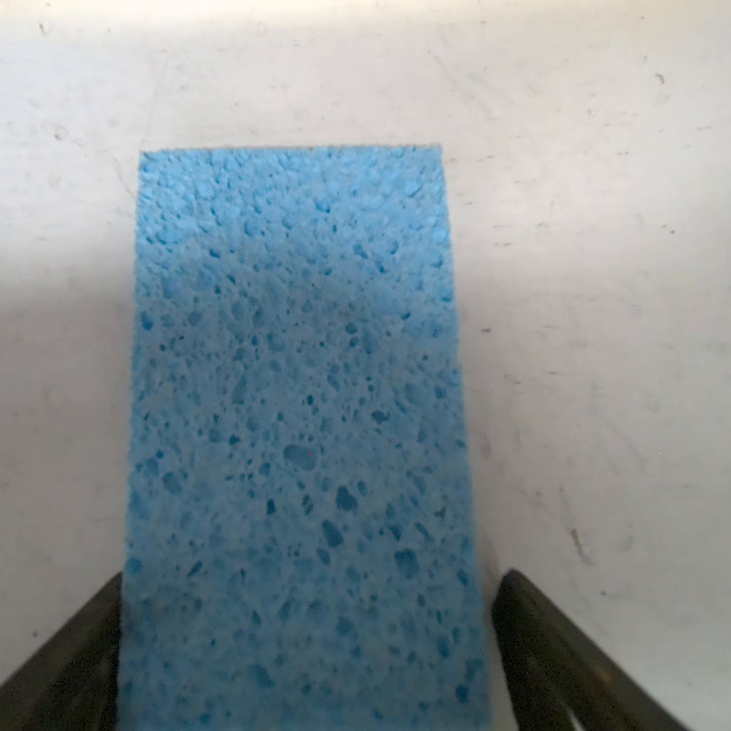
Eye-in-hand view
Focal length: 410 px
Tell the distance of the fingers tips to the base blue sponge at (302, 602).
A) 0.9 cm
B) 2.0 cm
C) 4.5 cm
B)
